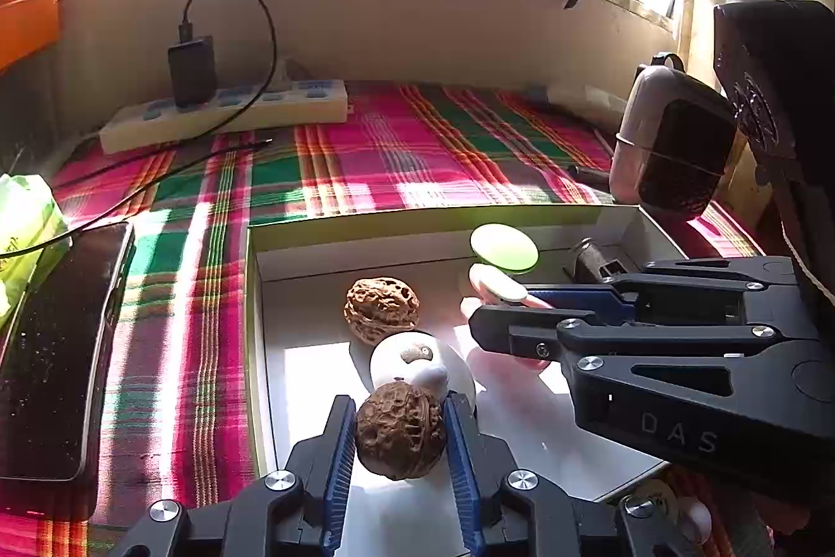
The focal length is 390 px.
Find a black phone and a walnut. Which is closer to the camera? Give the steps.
Black phone: at (82, 298), depth ≈ 15.5 cm
Walnut: at (401, 432), depth ≈ 10.4 cm
Depths: 10.4 < 15.5
Answer: walnut
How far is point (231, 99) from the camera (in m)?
0.315
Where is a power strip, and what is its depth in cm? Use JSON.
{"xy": [310, 101], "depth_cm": 31.7}
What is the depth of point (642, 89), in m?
0.222
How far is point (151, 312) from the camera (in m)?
0.170
